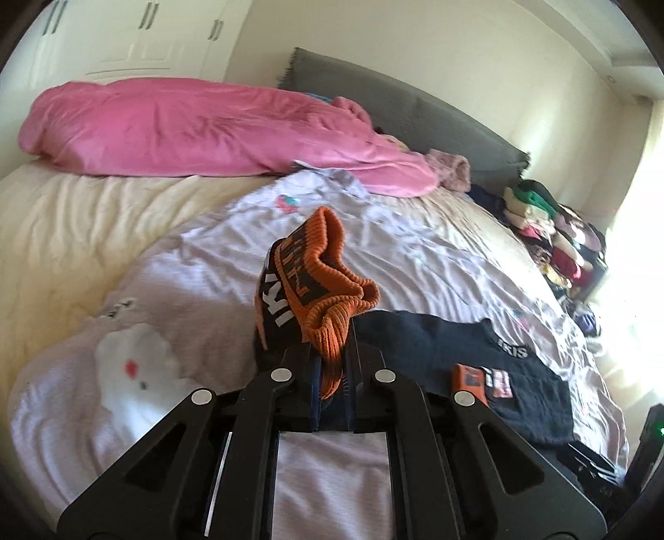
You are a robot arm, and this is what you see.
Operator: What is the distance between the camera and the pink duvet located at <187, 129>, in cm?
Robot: ~50.8 centimetres
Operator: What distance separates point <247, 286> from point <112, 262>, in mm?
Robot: ~189 millimetres
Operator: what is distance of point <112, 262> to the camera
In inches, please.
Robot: ~9.3 inches
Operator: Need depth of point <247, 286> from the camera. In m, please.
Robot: ~0.282 metres
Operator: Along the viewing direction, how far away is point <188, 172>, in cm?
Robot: ~48.6 centimetres
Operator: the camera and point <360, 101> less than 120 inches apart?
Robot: yes
